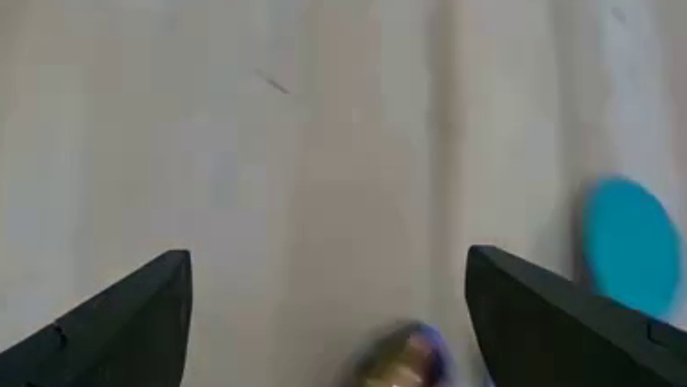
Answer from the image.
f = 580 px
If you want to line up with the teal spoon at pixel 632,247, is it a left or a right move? right
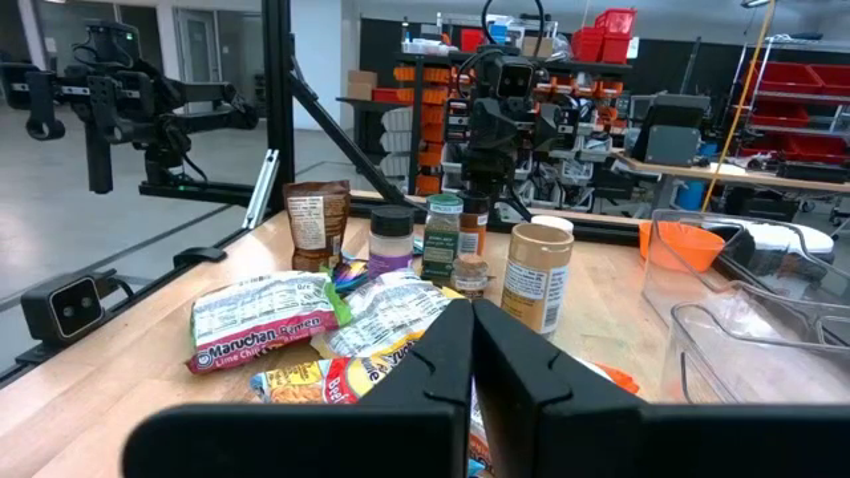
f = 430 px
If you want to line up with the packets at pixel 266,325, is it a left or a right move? left
